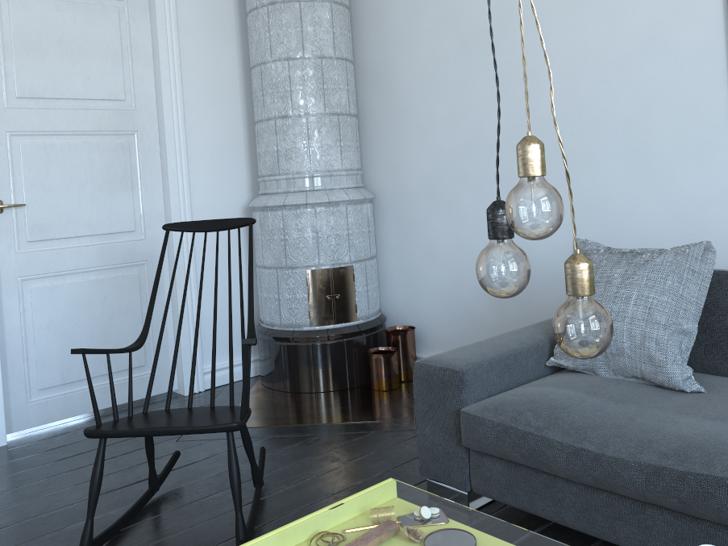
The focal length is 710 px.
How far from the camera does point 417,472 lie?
280cm

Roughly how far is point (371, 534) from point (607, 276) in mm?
9077

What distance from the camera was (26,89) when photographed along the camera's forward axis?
136 inches

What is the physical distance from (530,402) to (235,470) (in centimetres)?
94

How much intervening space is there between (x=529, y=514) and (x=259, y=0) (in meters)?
2.91

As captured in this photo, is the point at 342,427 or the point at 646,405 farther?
the point at 342,427

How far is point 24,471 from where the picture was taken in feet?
10.1

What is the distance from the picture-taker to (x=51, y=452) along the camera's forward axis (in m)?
3.30

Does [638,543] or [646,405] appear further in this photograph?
[646,405]

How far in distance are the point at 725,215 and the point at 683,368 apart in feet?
2.65

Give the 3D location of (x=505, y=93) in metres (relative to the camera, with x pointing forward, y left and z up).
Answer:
(3.43, -0.70, 0.88)

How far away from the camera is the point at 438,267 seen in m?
3.94

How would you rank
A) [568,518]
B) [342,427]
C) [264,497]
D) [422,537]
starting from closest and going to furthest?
[568,518]
[264,497]
[342,427]
[422,537]

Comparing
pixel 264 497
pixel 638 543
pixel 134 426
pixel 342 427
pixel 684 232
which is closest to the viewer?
pixel 638 543

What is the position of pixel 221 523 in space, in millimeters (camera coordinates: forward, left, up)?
(2494, 481, -835)

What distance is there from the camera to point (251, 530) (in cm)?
238

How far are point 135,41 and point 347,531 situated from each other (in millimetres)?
8554

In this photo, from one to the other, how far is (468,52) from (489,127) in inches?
16.2

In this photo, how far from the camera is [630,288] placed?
2.42 metres

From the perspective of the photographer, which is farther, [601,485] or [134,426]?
[134,426]

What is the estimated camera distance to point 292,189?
3.87m

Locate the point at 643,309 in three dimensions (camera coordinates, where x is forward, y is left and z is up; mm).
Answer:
(2367, -917, -116)

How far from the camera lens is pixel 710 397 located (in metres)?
2.20
